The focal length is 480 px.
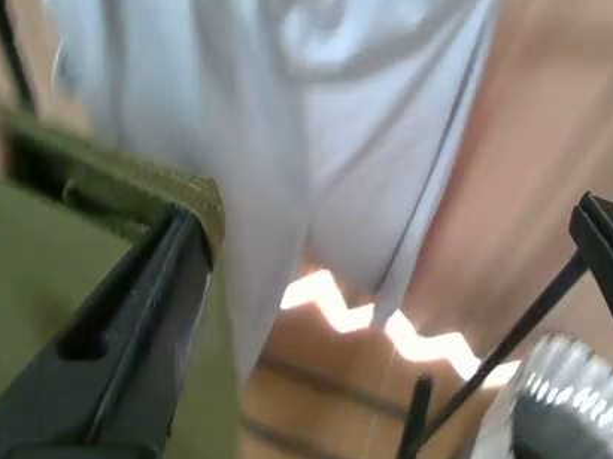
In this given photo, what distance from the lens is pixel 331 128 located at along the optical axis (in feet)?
1.628

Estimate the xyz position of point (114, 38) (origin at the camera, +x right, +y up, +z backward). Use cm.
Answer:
(-14.0, 14.1, -37.4)

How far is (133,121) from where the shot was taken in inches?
17.18

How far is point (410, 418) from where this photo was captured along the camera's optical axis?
1.063m

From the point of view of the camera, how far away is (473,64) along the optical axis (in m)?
0.485

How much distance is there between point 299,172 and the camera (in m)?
0.523

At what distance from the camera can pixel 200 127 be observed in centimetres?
42.9

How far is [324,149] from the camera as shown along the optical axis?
1.702 ft

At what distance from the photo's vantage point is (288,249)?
0.612m

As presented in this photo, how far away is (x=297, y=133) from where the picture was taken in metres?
0.483

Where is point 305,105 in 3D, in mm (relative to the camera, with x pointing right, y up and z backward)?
(0, 118, -462)

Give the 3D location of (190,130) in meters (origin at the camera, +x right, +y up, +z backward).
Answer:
(-0.098, 0.086, -0.432)
